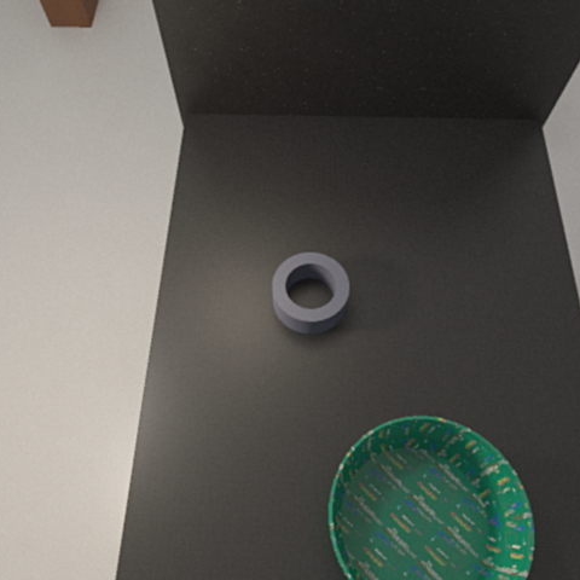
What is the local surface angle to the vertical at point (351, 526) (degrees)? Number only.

90

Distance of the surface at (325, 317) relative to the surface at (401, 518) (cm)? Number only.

29

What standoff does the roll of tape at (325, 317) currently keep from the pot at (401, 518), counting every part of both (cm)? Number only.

18

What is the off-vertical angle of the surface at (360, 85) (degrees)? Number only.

0

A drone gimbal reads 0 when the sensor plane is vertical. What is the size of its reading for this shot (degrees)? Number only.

64

